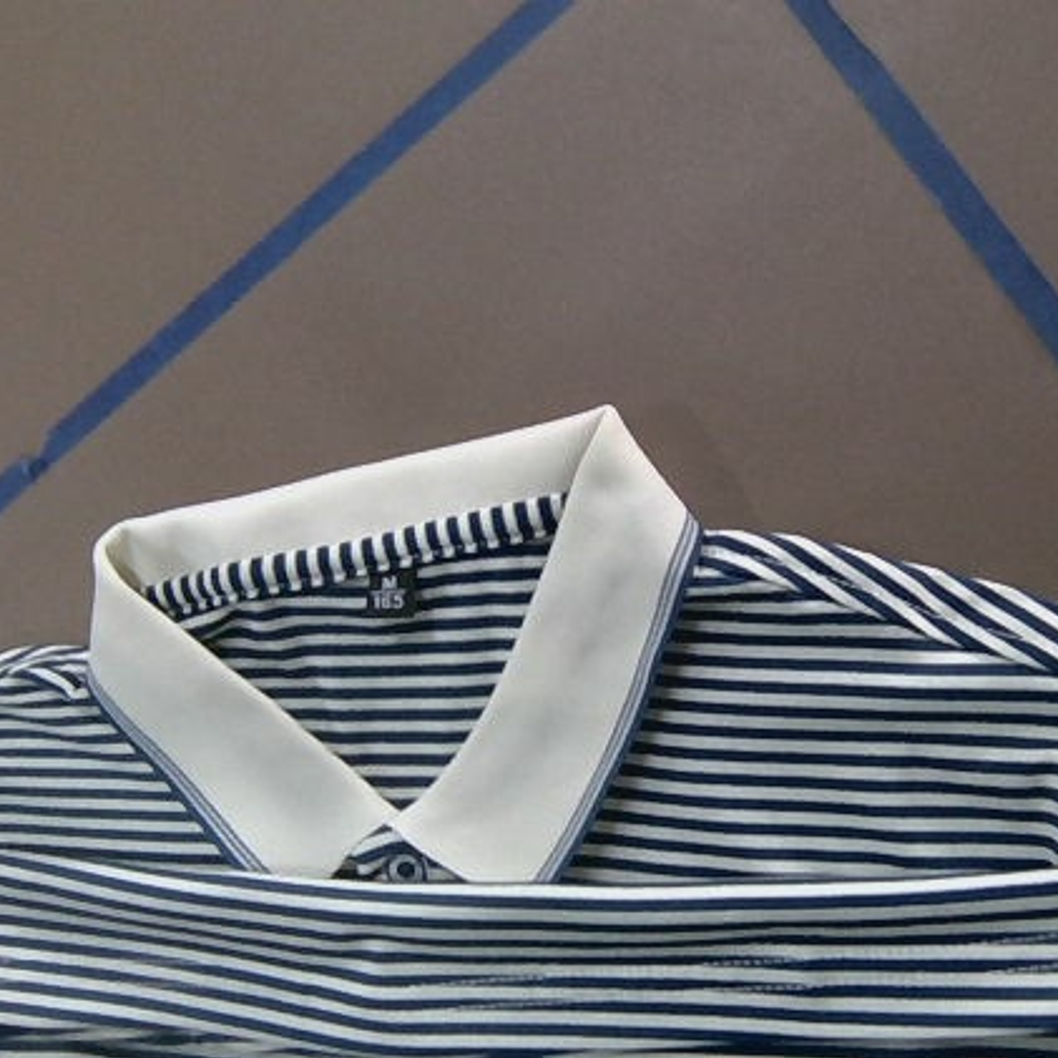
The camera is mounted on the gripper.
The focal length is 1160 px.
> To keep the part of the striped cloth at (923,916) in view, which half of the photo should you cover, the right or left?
left
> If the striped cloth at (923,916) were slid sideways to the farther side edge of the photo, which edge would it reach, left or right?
left
